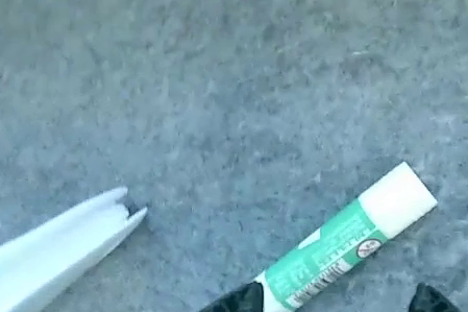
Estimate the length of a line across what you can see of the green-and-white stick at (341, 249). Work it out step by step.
Real span ~ 2.0 cm
Edge pixels: (322, 224), (354, 267)
Span in pixels = sqrt((354 - 322)**2 + (267 - 224)**2) = 54 px
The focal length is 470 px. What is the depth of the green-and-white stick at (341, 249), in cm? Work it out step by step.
Depth = focal length * real span / span in pixels = 470 * 2.0 / 54 = 17.4 cm
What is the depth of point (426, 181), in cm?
18.1
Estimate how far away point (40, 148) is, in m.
0.272
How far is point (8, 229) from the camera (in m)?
0.273
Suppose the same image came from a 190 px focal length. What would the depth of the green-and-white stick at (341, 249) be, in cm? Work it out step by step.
Depth = focal length * real span / span in pixels = 190 * 2.0 / 54 = 7.0 cm
